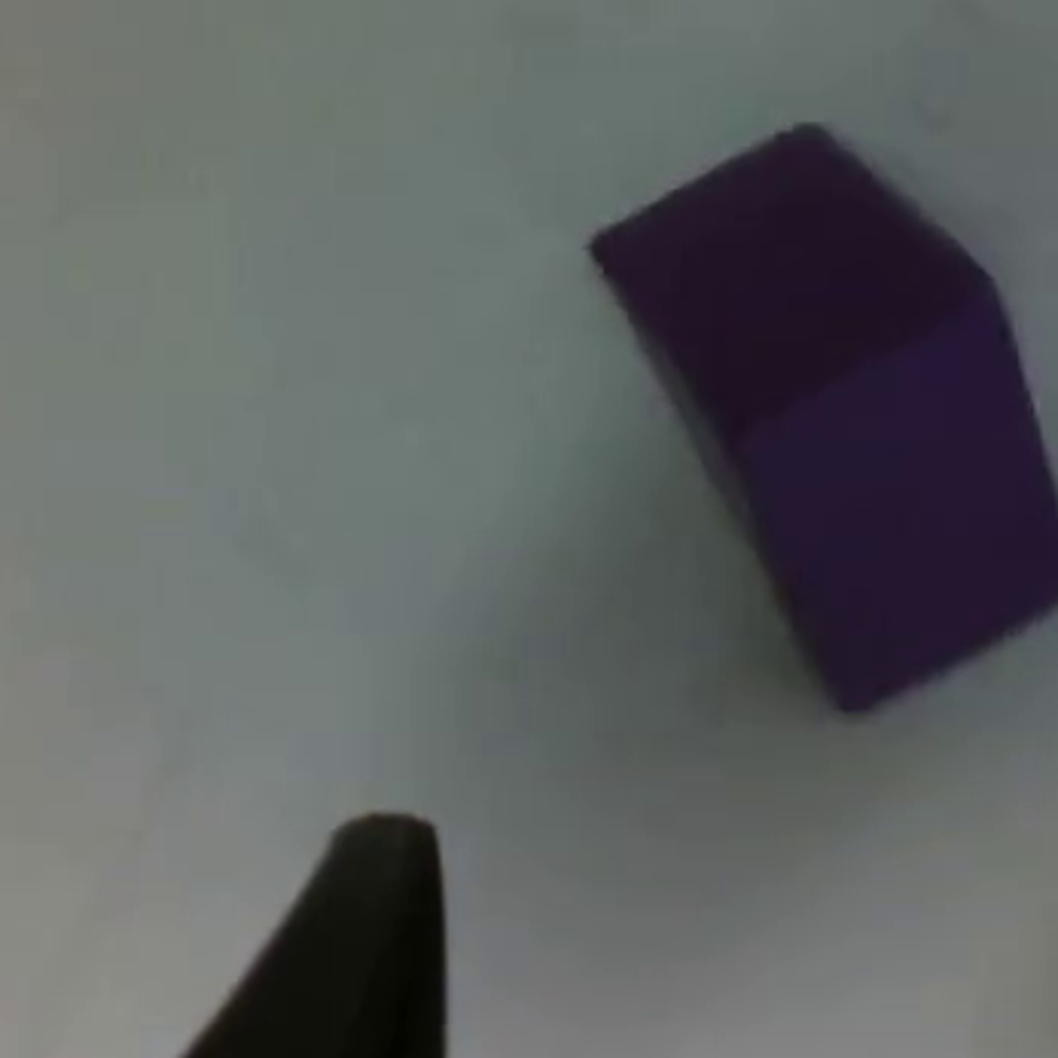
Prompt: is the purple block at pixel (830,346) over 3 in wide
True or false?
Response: False

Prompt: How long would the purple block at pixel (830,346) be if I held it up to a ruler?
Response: 5.8 cm

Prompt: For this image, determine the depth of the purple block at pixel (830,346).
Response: 17.2 cm

